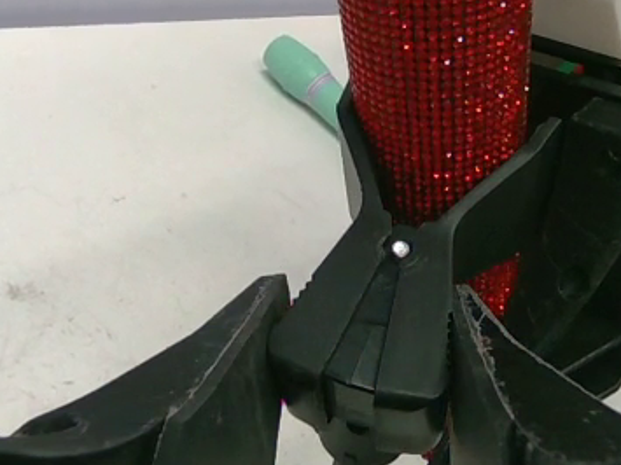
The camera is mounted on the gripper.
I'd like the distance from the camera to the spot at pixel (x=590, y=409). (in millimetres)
Around 79 millimetres.

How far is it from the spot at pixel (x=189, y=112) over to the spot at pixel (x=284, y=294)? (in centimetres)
Close to 48.4 centimetres.

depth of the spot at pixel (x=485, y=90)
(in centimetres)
I'd estimate 13.9 centimetres.

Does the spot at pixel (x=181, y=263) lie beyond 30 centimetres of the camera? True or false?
true

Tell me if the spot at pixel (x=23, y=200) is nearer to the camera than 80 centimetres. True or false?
true

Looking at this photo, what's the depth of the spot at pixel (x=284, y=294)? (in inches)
Its depth is about 5.4 inches.

